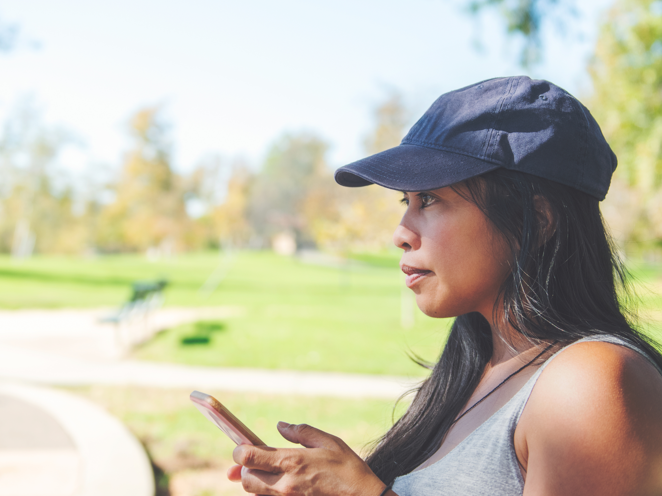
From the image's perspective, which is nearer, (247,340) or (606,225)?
(606,225)

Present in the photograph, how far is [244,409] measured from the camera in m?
6.62

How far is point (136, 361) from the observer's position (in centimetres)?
951

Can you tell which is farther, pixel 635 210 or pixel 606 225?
pixel 635 210

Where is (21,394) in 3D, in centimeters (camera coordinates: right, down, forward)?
(-320, 152, 678)

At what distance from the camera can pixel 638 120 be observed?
744 inches

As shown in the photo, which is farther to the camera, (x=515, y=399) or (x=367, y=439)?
(x=367, y=439)

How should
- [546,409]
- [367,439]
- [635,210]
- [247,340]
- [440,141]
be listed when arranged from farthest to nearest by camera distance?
[635,210], [247,340], [367,439], [440,141], [546,409]

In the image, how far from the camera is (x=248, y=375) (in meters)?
8.51

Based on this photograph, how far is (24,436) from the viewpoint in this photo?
5284 millimetres

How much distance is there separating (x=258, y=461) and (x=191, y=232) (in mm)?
47324

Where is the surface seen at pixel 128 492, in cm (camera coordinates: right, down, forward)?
(-116, 140, 385)

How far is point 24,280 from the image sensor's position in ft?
84.2

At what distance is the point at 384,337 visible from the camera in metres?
12.7

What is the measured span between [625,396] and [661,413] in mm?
66

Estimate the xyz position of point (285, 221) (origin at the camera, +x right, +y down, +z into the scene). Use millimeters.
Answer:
(-2580, -1455, 37544)

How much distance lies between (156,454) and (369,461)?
3766mm

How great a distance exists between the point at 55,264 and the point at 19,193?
27.3 m

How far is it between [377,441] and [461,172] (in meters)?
0.91

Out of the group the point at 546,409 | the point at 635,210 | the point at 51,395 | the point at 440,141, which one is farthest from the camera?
the point at 635,210

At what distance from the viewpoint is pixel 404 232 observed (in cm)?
153

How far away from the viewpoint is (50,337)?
11.8m

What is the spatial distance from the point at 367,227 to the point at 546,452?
1337 cm
